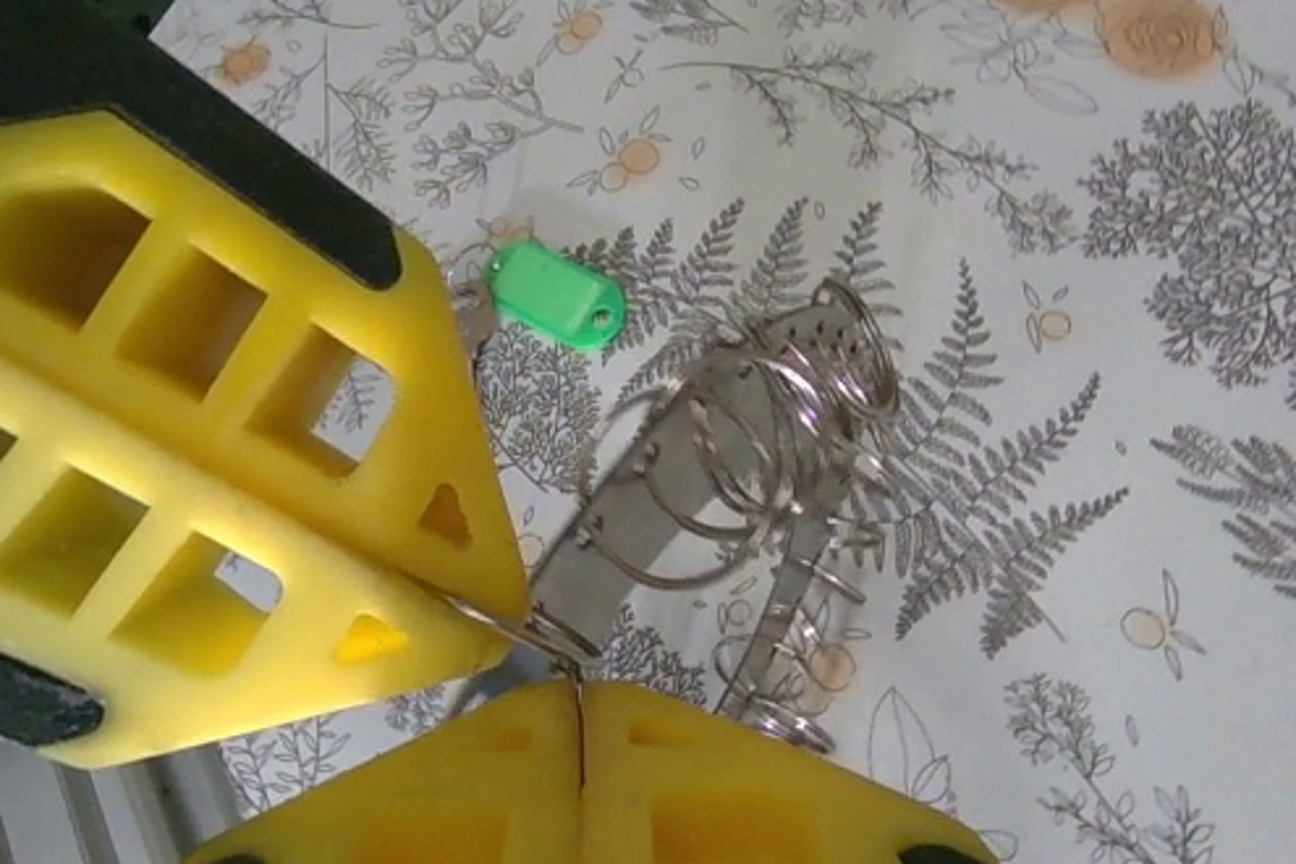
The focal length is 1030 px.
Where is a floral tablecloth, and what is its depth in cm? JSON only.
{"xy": [1187, 244], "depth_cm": 24.8}
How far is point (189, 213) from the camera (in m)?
0.078
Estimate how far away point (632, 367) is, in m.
0.283
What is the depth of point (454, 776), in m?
0.073
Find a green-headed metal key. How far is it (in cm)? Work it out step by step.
Pixel: (556, 291)
Opposite edges: (538, 333), (574, 261)
Apparent span = √((574 − 538)² + (333 − 261)²) = 80 px
Real span ≈ 2.3 cm
Distance from the camera = focal length × real span / apparent span = 1030 × 2.3 / 80 = 29.6 cm
